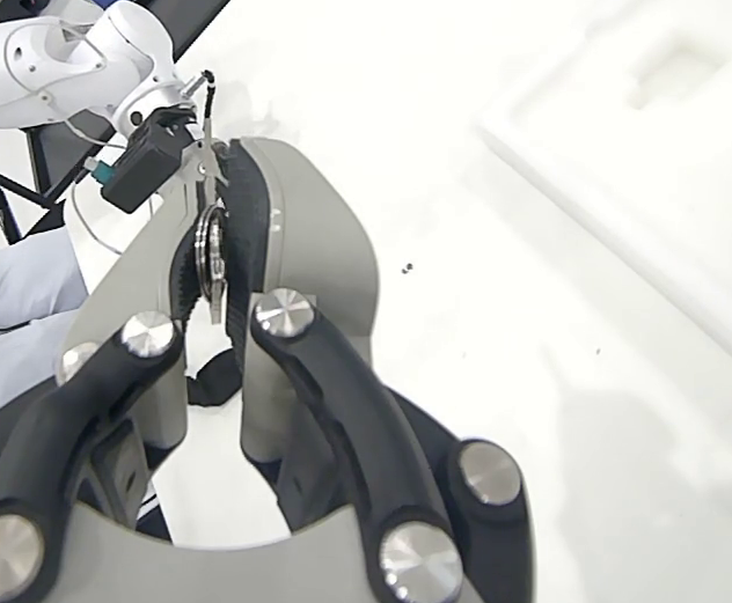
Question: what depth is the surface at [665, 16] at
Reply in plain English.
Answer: About 38 cm.

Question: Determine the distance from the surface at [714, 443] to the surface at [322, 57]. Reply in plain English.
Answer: Looks like 45 cm.

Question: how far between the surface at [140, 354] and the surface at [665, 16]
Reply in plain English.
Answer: Just about 42 cm.

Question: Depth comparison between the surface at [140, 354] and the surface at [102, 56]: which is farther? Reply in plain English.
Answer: The surface at [102, 56], it's more distant.

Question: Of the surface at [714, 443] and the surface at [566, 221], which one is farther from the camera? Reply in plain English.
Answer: The surface at [566, 221] sits farther back.

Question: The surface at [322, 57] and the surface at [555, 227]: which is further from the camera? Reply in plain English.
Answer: The surface at [322, 57].

